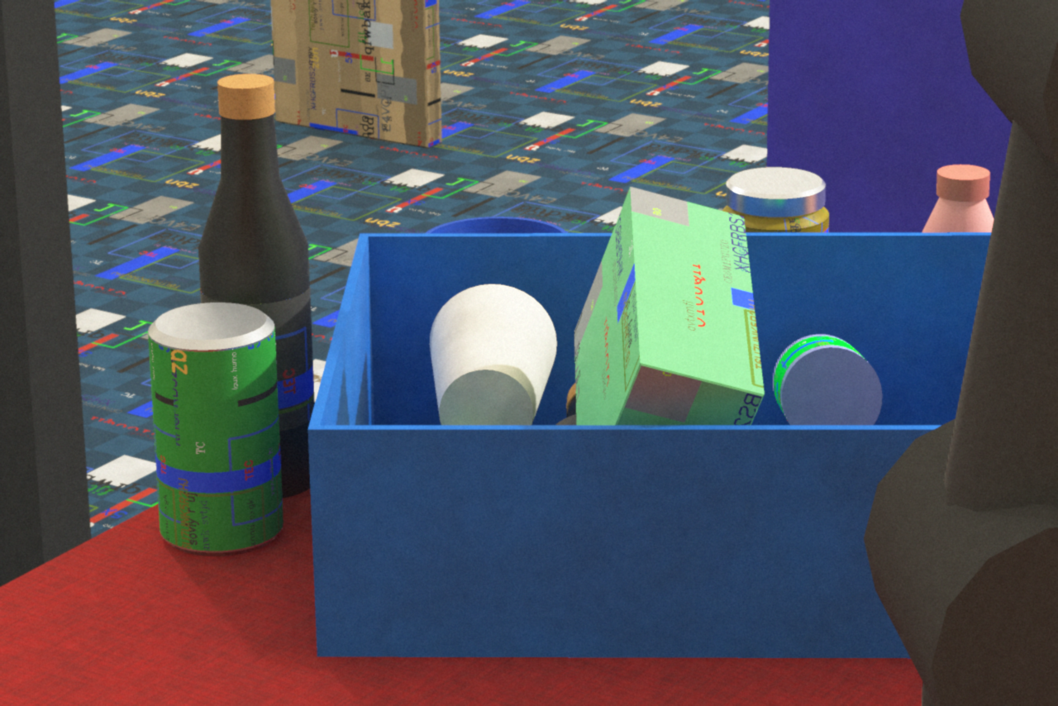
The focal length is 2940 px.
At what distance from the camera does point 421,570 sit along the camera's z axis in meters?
1.424

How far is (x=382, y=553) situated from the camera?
4.664 feet

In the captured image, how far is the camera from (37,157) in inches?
106.55

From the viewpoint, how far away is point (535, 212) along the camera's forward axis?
4.166m

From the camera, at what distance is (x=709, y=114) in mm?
4634

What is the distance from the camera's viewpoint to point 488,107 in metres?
4.685

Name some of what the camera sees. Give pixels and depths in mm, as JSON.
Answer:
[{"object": "bottle", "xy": [826, 384], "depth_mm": 1543}, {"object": "cup", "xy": [491, 357], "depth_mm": 1577}]

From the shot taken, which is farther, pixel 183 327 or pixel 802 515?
pixel 183 327

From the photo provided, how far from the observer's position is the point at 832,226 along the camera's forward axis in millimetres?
2180

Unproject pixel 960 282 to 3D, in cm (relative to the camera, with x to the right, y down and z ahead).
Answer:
(24.6, -4.0, 167.6)

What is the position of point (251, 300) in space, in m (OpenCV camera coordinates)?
(-0.149, -0.028, 1.585)

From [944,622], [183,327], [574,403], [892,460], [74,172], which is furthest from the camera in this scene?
[74,172]

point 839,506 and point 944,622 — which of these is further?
point 839,506

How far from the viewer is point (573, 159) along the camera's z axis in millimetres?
4413

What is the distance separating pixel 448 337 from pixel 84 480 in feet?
4.255

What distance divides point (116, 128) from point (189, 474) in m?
3.122

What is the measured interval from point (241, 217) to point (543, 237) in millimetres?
189

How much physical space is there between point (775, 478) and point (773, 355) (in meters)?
0.299
